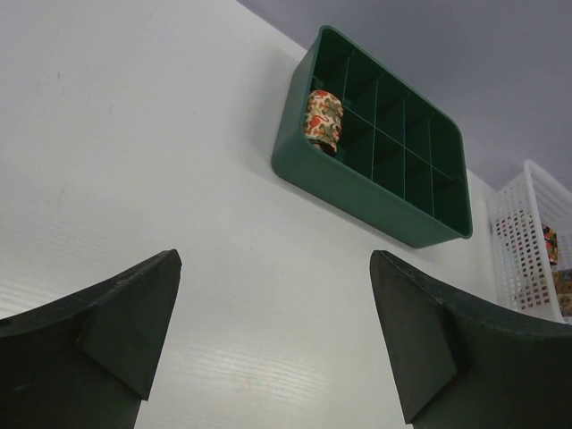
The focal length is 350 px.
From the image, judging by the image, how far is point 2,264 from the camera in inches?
10.40

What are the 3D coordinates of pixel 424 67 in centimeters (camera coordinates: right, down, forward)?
(22.4, -25.1, 57.3)

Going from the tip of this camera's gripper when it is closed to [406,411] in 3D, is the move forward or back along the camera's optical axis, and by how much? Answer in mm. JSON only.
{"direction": "back", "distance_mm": 39}

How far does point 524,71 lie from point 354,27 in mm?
275

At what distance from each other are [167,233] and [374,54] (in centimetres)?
45.0

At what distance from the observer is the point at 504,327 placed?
65mm

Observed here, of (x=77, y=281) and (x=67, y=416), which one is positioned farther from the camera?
(x=77, y=281)

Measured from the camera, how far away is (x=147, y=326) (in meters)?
0.117

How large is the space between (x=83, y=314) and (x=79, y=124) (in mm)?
317

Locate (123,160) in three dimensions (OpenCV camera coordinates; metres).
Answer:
(-0.164, -0.059, 0.346)

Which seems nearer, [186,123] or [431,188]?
[186,123]

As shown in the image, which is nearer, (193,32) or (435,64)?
(193,32)

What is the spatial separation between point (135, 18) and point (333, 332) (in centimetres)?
44.4

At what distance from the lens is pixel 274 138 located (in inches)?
18.55

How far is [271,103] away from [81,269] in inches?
12.77

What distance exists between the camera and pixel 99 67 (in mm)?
369

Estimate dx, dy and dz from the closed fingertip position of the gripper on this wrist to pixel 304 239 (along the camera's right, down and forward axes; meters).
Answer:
(0.025, 0.009, 0.284)

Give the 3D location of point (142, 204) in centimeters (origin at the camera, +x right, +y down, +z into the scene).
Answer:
(-14.3, -1.5, 34.0)

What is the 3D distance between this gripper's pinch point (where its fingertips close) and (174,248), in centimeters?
21.8

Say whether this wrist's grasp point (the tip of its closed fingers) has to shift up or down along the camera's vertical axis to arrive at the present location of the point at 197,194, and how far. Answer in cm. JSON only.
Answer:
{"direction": "up", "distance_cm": 4.3}

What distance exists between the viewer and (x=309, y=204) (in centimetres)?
46.1

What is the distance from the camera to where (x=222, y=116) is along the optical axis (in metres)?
0.436

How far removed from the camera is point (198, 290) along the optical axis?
0.339 meters

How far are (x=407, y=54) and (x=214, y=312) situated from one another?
1.624 feet

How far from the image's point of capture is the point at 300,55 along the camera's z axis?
575mm

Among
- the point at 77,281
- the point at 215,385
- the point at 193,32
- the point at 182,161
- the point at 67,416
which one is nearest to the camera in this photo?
the point at 67,416

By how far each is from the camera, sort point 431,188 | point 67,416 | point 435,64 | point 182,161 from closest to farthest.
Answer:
point 67,416 → point 182,161 → point 431,188 → point 435,64
